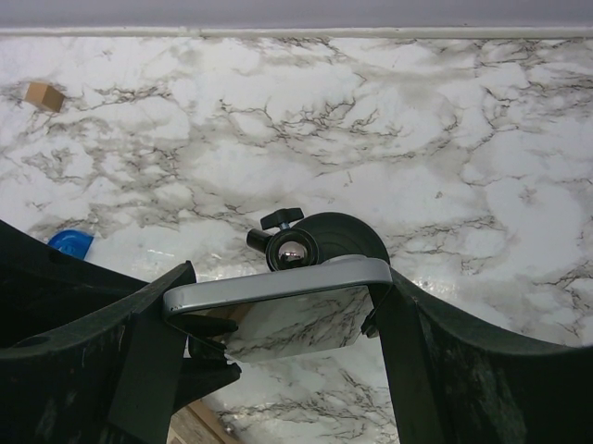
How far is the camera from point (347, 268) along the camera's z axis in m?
0.108

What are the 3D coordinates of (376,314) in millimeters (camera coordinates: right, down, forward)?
(30, 35, 141)

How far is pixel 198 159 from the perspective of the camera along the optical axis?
15.63 inches

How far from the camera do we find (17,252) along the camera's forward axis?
0.141 meters

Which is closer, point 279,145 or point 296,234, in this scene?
point 296,234

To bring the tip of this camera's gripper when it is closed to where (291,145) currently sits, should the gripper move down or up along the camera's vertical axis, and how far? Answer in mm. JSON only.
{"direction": "up", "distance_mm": 102}

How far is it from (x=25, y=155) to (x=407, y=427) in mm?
515

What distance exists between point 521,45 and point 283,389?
1.345ft

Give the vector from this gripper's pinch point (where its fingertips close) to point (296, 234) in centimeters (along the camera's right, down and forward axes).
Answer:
(0.5, -1.4, 3.4)

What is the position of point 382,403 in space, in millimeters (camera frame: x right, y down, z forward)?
(75, 162, 326)

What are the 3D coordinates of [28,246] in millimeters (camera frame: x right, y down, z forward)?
(-111, 9, 147)

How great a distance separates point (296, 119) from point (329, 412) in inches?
11.43

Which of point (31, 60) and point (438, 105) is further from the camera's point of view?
point (31, 60)

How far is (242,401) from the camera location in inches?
13.65

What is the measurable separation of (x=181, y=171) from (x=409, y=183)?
24.1cm

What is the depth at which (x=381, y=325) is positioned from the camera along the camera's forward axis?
0.427 feet

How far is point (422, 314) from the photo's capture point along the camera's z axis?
9.0 centimetres

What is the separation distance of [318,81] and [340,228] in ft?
0.536

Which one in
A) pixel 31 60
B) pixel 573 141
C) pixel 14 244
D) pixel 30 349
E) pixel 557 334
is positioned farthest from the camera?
pixel 31 60

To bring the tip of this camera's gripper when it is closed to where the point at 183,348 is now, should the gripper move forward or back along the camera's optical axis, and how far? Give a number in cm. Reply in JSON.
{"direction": "back", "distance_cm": 1.8}

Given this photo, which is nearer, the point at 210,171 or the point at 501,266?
the point at 501,266

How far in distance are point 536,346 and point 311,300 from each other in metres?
0.063

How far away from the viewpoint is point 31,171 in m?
0.433

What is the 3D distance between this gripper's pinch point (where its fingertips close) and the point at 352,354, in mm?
221

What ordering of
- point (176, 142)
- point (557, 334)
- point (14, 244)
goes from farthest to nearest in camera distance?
point (176, 142) → point (557, 334) → point (14, 244)

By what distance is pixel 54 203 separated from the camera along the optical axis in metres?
0.420

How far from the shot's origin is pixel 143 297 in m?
0.108
